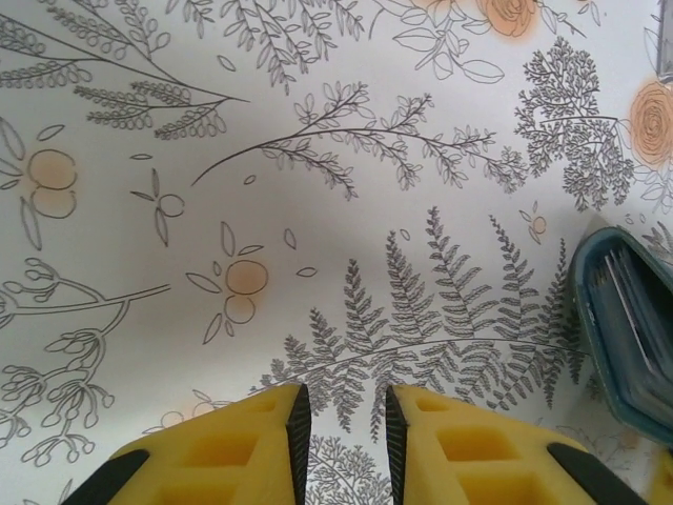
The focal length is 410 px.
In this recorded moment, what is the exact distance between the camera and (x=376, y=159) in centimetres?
14.1

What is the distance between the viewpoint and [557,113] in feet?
0.570

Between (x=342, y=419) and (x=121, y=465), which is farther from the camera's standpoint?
(x=342, y=419)

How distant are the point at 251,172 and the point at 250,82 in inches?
1.04

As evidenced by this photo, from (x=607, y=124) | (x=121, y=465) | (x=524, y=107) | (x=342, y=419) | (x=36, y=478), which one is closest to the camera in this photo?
(x=121, y=465)

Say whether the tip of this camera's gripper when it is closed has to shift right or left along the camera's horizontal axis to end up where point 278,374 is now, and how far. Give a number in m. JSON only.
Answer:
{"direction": "left", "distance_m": 0.022}

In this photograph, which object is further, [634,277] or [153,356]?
[634,277]

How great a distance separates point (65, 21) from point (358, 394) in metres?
0.140

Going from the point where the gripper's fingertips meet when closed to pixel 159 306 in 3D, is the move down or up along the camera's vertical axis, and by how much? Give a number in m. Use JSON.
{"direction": "up", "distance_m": 0.019}

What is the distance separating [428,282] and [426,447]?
9.5cm

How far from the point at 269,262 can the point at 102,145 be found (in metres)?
0.056

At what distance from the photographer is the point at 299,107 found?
12.8 centimetres

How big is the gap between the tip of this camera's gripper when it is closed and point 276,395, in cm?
1.9

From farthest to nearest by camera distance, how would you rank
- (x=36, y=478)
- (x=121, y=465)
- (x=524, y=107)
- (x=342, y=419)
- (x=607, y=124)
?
(x=607, y=124) > (x=524, y=107) > (x=342, y=419) > (x=36, y=478) > (x=121, y=465)

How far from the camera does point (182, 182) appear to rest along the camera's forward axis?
11.7 centimetres

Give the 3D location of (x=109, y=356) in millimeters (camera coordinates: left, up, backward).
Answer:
(64, -29, -113)

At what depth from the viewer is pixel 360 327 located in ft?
0.474

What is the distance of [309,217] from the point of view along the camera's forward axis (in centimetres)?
13.3

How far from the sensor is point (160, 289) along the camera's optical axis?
11.7cm

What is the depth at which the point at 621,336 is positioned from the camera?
158 mm

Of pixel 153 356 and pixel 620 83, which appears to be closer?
pixel 153 356

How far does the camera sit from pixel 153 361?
118 mm

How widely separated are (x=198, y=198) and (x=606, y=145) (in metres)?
0.182

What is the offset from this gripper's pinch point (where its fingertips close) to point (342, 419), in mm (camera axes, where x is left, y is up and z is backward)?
(1, -25, -51)

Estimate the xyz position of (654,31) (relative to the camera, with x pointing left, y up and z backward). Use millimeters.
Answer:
(-150, 106, -194)

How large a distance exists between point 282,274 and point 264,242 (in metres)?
0.012

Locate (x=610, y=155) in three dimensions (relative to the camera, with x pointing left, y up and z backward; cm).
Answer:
(-12.6, 4.6, -19.0)
